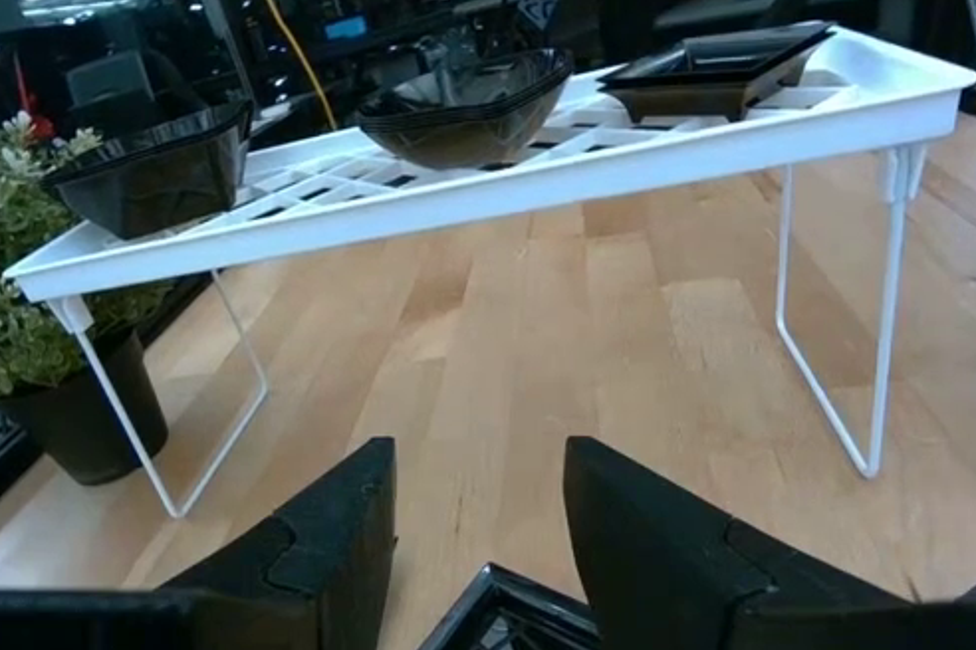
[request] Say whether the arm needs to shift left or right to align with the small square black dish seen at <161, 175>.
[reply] Left.
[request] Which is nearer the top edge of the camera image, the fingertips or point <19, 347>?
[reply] Point <19, 347>.
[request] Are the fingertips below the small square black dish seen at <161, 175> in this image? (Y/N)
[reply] Y.
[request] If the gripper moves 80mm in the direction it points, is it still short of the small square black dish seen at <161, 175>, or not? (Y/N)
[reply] Y.
